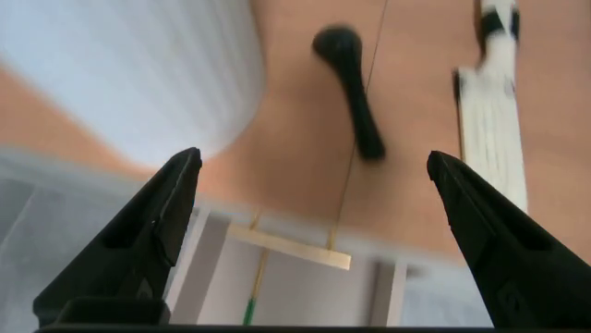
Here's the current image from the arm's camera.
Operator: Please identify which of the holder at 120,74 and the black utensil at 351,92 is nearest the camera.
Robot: the holder
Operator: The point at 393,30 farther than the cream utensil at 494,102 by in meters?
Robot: 0.061 m
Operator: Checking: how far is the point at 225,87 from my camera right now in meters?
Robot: 0.225 m
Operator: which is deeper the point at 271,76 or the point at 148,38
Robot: the point at 271,76
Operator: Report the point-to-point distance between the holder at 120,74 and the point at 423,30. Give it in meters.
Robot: 0.337 m
